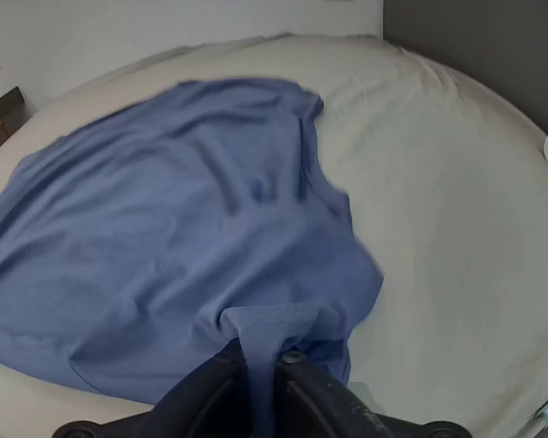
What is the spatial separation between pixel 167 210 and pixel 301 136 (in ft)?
0.557

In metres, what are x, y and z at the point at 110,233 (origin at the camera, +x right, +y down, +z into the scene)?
(-0.153, 0.012, 0.198)

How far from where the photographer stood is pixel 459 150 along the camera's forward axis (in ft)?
0.884

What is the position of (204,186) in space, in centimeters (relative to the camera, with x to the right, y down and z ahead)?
(-6.6, -3.2, 22.7)

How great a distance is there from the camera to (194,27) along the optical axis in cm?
97.6

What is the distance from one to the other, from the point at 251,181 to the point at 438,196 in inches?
7.44

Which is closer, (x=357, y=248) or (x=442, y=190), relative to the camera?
(x=357, y=248)

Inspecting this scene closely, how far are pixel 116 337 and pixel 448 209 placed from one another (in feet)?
0.993

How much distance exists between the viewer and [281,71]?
1.662 ft

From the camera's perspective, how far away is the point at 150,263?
0.174m

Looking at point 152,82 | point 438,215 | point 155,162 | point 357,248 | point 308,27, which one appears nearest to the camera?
point 357,248

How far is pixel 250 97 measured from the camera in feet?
1.134

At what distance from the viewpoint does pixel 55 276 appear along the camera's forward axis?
0.167 metres

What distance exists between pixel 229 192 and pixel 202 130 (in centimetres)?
12.5

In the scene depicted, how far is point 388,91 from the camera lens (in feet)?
1.336

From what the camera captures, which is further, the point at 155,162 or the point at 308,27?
the point at 308,27

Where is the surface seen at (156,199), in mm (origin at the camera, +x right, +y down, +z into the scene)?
(-114, -20, 222)

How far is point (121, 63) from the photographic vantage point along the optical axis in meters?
1.023

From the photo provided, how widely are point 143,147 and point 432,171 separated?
35.2 centimetres

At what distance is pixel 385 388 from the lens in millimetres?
117

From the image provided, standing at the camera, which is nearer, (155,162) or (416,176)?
(416,176)

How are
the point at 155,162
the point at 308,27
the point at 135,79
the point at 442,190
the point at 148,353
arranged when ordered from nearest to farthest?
the point at 148,353
the point at 442,190
the point at 155,162
the point at 135,79
the point at 308,27

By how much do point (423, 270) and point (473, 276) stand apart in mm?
52
